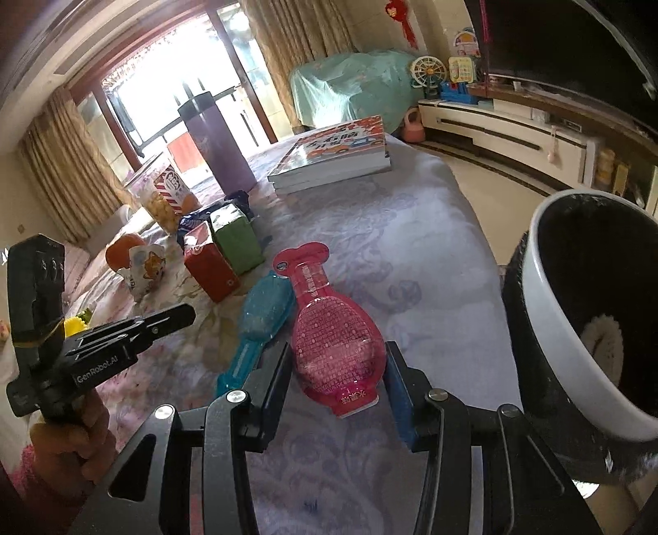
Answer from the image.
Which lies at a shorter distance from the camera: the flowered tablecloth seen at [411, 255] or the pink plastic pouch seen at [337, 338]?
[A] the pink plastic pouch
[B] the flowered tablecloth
A
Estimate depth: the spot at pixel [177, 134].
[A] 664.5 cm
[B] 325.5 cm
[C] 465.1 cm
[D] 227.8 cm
D
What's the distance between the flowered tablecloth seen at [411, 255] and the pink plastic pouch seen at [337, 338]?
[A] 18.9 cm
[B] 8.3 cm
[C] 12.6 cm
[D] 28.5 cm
B
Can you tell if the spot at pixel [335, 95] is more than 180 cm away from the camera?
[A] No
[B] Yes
A
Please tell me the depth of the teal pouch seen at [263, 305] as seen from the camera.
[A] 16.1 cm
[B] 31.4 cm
A
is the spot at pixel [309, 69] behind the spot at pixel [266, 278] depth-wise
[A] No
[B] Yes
B
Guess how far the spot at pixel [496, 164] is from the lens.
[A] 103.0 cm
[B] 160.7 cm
A
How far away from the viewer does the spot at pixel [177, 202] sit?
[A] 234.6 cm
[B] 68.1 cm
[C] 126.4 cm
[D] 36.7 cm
D
